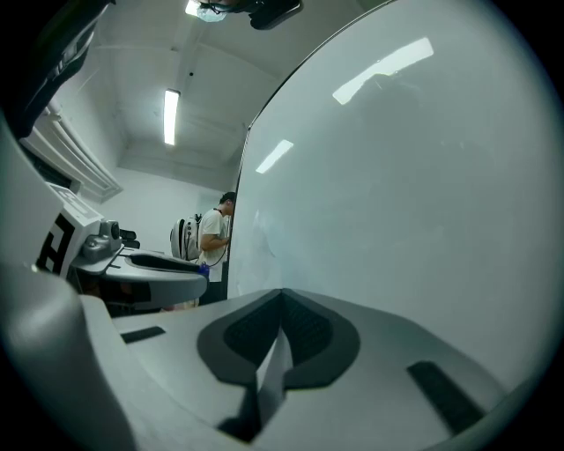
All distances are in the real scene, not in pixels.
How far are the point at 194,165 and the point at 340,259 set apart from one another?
3.810m

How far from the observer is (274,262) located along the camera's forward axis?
0.595ft

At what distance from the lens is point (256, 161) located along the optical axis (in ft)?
1.053

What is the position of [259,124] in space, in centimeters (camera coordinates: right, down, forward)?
(-7.7, -33.0, 37.7)

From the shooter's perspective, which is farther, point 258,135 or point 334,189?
point 258,135

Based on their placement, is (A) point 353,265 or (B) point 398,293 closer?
(B) point 398,293

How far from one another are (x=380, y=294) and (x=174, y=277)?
0.549 feet

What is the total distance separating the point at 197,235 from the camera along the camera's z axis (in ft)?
3.945

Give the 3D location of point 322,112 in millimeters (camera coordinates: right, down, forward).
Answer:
(55, -153, 146)

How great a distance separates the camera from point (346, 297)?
0.092 metres

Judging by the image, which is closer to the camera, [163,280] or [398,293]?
[398,293]

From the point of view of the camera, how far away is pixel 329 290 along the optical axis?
106mm

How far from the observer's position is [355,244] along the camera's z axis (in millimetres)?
96

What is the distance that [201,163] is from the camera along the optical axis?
289.6 centimetres

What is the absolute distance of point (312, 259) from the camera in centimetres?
12.8

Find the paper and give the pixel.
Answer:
(275, 365)

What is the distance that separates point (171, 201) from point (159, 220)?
0.500 m

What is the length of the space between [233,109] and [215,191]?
6.708 feet
